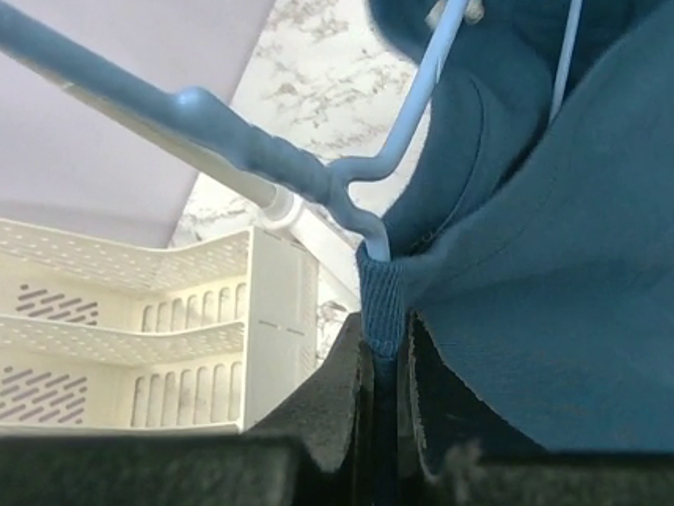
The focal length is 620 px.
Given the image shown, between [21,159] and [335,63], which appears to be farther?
[335,63]

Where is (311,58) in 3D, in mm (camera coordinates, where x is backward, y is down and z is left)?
(-691, -217, 27)

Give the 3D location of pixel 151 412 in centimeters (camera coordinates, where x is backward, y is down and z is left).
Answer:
(-66.6, 16.7, 19.3)

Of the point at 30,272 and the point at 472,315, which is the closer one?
the point at 472,315

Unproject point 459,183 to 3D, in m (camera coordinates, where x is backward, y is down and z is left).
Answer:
(-0.153, -0.018, -0.031)

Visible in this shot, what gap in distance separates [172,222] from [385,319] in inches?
25.81

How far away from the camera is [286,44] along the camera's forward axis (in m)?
0.724

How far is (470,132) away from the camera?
15.6 centimetres

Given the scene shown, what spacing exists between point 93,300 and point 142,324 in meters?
0.060

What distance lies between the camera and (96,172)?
2.188ft

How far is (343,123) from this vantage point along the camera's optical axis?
0.632m

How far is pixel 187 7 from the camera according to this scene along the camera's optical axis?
68.8 centimetres

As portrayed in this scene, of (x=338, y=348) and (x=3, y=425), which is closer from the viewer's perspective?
(x=338, y=348)

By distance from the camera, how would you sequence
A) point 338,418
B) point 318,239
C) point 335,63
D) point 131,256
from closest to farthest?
point 338,418 < point 318,239 < point 131,256 < point 335,63

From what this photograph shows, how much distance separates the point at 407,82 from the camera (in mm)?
599

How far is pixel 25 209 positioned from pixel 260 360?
0.980 ft

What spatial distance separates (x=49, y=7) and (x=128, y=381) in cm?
38.3

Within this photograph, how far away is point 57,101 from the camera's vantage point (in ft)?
2.036

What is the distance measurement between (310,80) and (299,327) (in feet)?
0.938

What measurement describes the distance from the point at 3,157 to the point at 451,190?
56.5 cm

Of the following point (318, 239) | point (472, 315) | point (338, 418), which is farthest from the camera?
point (318, 239)

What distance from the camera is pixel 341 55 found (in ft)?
2.178

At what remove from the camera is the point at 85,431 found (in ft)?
2.073
